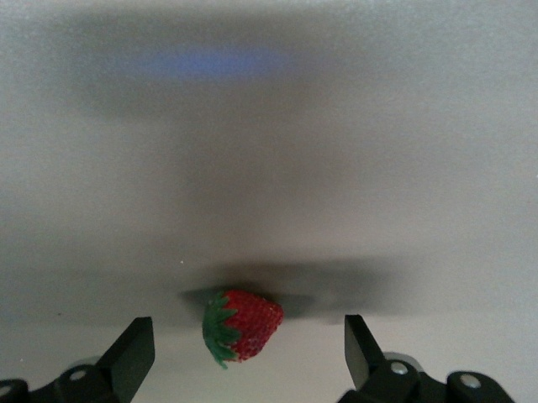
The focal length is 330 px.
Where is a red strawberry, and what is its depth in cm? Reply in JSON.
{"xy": [241, 319], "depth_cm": 14.0}
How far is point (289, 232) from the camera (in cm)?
13.5
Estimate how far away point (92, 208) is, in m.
0.131
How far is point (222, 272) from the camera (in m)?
0.148
